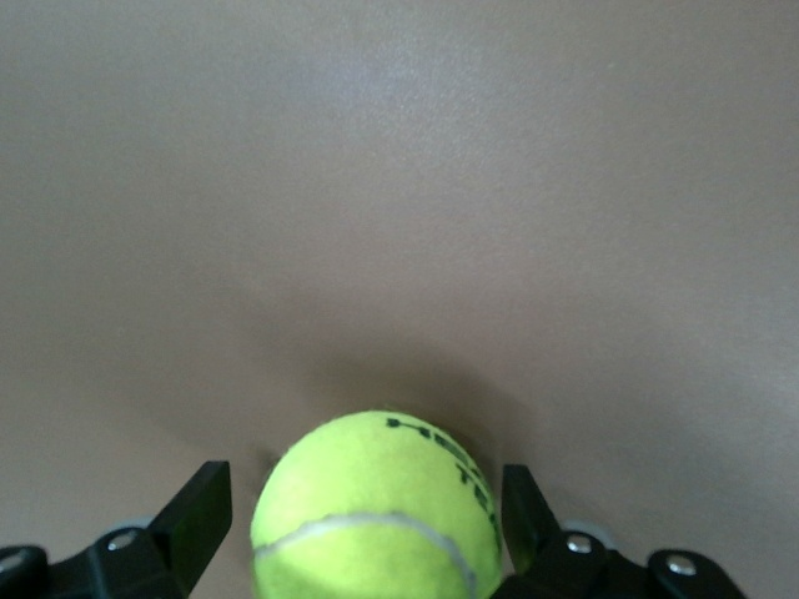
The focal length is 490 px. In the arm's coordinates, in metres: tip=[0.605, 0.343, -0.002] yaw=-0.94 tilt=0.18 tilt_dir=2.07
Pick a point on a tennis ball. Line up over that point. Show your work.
Tennis ball: pixel (376, 508)
Where the gripper would land: (370, 477)
Gap right in the picture ≈ 0.014 m
Gap up in the picture ≈ 0.017 m, after correcting for the viewing angle (in raw pixels, the point is below the landing spot)
Picture right, in the arm's axes = (cos(yaw), sin(yaw)) = (cos(-0.94), sin(-0.94)) = (0.590, -0.808)
Picture up, in the arm's axes = (-sin(yaw), cos(yaw)) = (0.808, 0.590)
Move = gap right × picture right + gap up × picture up = 0.014 × (0.590, -0.808) + 0.017 × (0.808, 0.590) = (0.022, -0.001) m
New position = tip + move = (0.605, 0.343) + (0.022, -0.001) = (0.627, 0.342) m
Length of the move = √(0.022² + (-0.001)²) = 0.022 m
Lined up to begin with (within 0.02 m)? 0.022 ≥ 0.02, so no
